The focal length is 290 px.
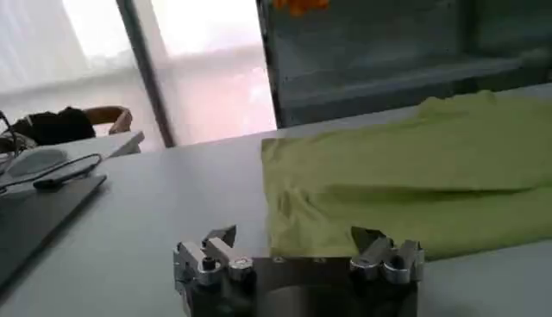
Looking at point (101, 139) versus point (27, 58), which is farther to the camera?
point (27, 58)

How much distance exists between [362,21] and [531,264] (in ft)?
4.433

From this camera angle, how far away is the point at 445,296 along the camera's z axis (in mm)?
179

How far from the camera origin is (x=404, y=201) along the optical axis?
278mm

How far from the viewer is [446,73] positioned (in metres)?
1.045

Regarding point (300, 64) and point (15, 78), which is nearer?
point (300, 64)

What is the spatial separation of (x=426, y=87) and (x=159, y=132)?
151.2cm

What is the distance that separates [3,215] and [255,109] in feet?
4.528

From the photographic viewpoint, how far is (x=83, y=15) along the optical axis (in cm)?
151.6

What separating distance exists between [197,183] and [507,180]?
0.356 m

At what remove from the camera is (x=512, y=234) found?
0.708 feet

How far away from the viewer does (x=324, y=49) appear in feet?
4.457

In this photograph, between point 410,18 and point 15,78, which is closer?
point 410,18

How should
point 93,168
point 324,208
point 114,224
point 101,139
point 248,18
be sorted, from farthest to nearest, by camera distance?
point 248,18 → point 101,139 → point 93,168 → point 114,224 → point 324,208

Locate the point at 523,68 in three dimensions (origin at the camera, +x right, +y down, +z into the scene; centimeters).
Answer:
(92.8, -35.3, 106.6)

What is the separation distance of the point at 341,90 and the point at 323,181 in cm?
78.8

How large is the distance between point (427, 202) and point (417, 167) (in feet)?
0.234

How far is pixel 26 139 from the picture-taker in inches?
52.65

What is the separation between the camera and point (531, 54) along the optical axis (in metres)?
1.027

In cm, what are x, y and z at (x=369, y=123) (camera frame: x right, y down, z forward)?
(16.1, -6.7, 49.4)

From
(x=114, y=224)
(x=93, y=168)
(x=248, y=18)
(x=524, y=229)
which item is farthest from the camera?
(x=248, y=18)

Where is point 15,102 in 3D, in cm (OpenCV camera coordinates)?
(-157.6, -36.2, 170.2)

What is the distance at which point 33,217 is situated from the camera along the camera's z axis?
35.3 cm
